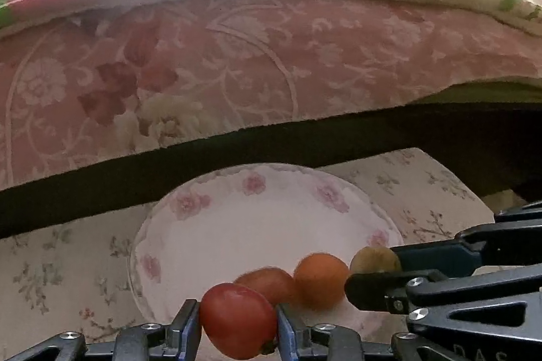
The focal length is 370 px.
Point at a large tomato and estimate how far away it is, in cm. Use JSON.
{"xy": [237, 318], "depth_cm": 13.7}
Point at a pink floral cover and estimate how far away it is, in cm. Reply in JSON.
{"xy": [68, 93], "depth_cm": 25.5}
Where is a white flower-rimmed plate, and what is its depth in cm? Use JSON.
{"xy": [229, 223], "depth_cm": 28.8}
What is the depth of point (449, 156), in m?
0.403
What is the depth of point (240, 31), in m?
0.273
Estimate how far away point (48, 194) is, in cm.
28.6
